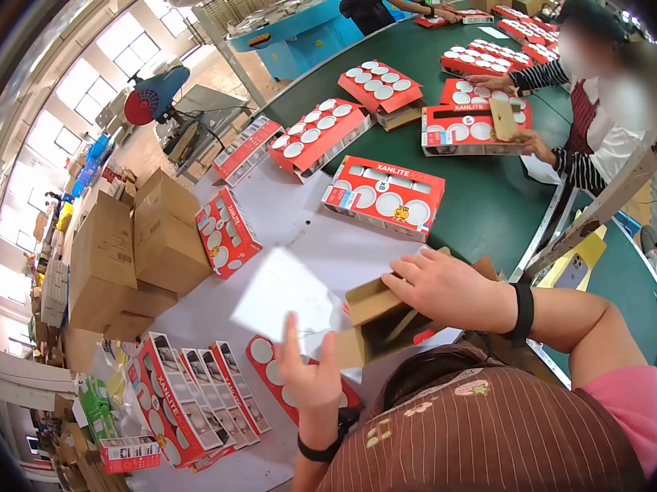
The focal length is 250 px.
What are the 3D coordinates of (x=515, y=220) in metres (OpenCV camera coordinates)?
(0.543, -0.080, 0.587)

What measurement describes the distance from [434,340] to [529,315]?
378mm

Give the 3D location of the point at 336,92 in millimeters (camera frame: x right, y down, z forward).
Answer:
(31, -707, 1010)

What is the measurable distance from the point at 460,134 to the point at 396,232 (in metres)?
0.385

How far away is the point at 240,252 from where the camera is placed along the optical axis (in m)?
0.780

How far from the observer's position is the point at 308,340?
0.319 meters

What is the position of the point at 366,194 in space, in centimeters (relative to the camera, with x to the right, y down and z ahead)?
(10.6, -14.6, 69.6)

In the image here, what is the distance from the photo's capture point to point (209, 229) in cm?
84.9

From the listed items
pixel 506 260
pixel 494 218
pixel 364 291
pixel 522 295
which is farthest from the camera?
pixel 494 218

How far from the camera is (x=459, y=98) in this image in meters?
0.780

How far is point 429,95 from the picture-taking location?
1030 millimetres

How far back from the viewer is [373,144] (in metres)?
0.865

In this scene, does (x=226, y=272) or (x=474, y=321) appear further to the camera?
(x=226, y=272)

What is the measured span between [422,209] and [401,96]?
0.490m

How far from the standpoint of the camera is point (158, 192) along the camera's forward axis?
755 mm

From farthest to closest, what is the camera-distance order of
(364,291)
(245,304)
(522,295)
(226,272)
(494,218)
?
(226,272)
(494,218)
(364,291)
(245,304)
(522,295)

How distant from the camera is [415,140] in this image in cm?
81.0

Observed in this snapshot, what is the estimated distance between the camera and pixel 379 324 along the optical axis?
603 millimetres

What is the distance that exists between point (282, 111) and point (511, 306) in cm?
121.7

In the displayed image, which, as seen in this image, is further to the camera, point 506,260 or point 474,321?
point 506,260

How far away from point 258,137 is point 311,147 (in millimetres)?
313

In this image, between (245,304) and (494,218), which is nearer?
(245,304)

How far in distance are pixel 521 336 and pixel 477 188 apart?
0.589 metres
